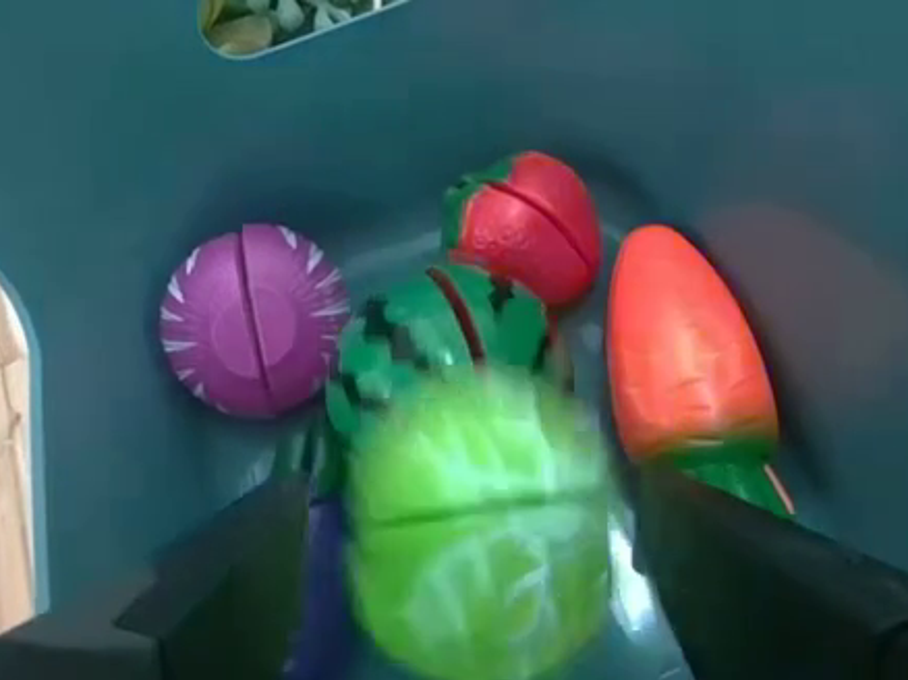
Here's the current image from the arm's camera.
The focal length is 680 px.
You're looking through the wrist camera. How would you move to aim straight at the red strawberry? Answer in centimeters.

Shift 2.1 cm right and 3.2 cm up.

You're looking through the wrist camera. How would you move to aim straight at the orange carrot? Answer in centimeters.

Shift 5.6 cm right and 0.4 cm up.

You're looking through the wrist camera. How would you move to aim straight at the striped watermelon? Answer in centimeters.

Shift 0.4 cm left and 1.3 cm up.

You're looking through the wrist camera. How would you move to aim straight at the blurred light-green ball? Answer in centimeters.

Shift 0.1 cm right and 0.3 cm down.

